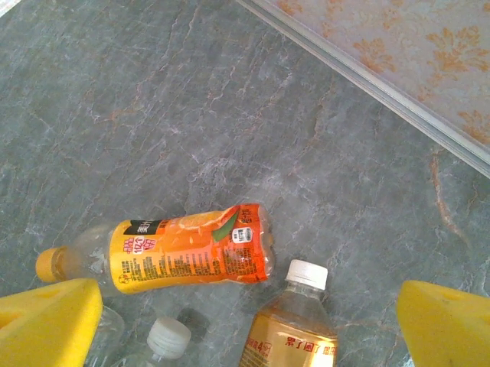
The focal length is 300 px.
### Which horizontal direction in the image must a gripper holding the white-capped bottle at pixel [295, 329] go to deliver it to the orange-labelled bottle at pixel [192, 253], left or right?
left

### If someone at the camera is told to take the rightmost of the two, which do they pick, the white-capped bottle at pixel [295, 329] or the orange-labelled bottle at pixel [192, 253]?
the white-capped bottle

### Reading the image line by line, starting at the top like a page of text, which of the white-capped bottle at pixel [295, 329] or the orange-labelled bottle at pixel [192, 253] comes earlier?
the orange-labelled bottle

